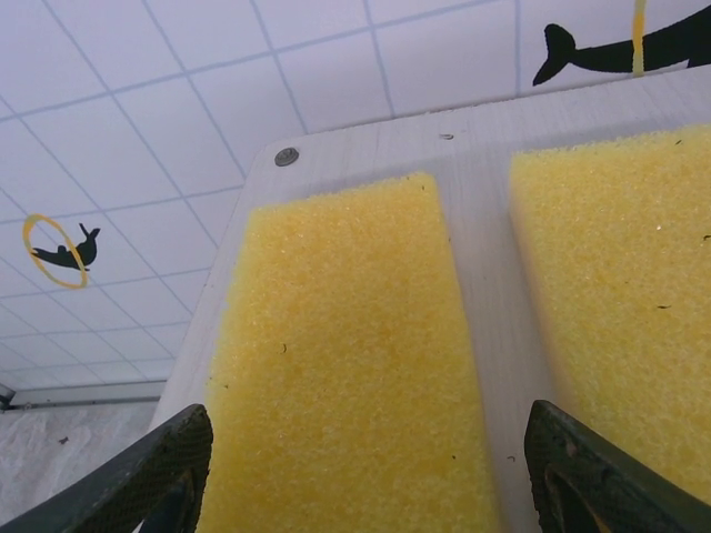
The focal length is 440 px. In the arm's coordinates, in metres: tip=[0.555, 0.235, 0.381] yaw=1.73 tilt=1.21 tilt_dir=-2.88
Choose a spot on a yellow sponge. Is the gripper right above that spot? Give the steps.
Yellow sponge: at (344, 366)
Where the gripper would land: (376, 438)
Error right in the image: about -0.008 m
Error up in the image: about 0.020 m
Image right, in the arm's axes = (cos(yaw), sin(yaw)) = (cos(1.73), sin(1.73)) = (-0.159, 0.987)
Image up, in the arm's axes = (-sin(yaw), cos(yaw)) = (-0.987, -0.159)
Move = error right * image right + error up * image up = -0.008 * (-0.159, 0.987) + 0.020 * (-0.987, -0.159) = (-0.018, -0.011) m
New position = tip + move = (0.555, 0.235) + (-0.018, -0.011) = (0.537, 0.224) m
Distance to move = sqrt((-0.018)^2 + (-0.011)^2) = 0.021 m
Lined up (within 0.02 m)? 0.021 >= 0.02, so no
